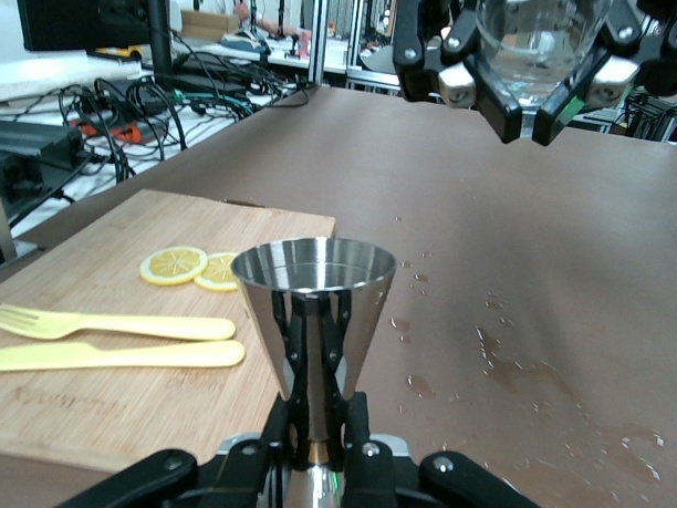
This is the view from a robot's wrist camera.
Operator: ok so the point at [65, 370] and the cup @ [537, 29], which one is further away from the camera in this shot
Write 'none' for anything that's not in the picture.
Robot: The point at [65, 370].
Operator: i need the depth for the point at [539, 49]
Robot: Around 20 cm.
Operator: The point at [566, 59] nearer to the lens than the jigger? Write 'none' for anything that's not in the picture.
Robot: Nope.
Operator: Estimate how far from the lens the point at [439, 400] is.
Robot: Around 31 cm.
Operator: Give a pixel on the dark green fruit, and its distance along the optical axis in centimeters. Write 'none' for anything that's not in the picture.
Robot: none
